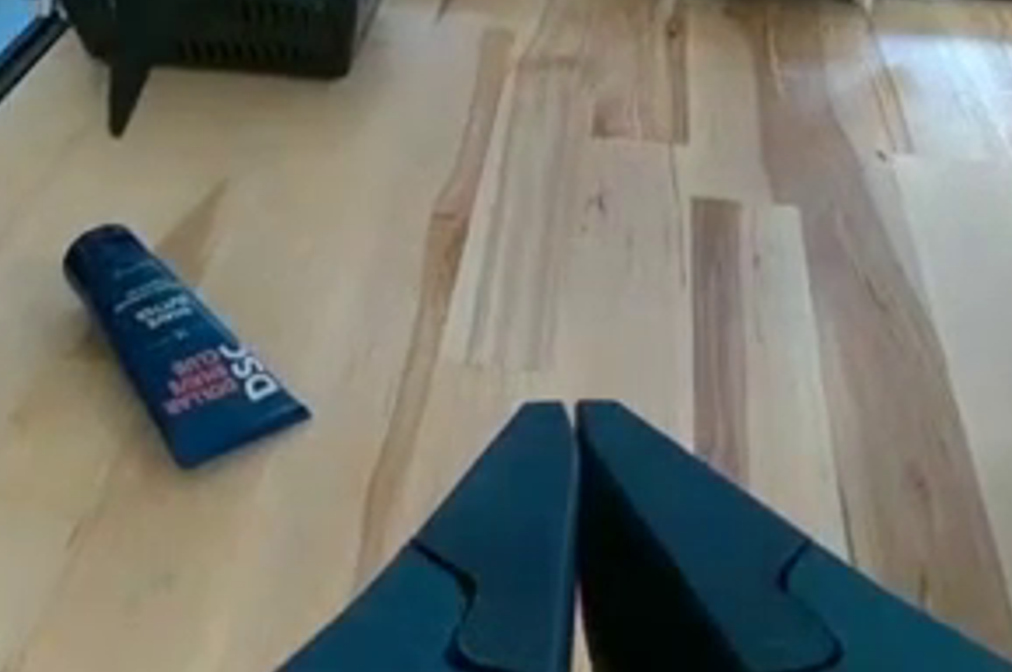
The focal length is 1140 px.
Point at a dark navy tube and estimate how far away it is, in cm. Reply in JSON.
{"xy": [218, 404], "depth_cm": 35.8}
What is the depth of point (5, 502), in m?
0.341
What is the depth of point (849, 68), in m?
0.562
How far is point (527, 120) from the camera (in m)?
0.518
